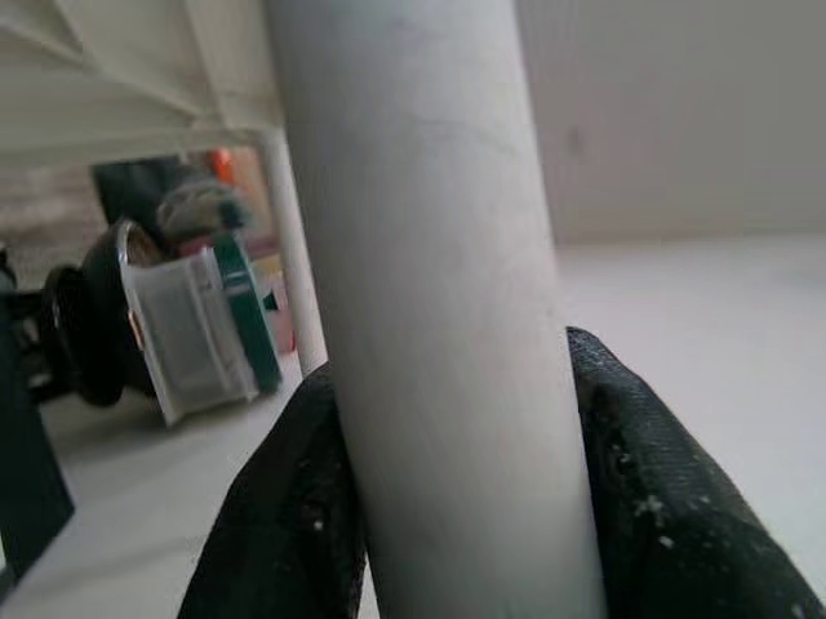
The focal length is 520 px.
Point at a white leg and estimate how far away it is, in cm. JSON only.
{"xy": [411, 128], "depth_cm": 5.7}
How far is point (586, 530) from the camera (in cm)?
6.4
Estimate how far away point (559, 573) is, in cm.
6.1
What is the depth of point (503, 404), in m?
0.060
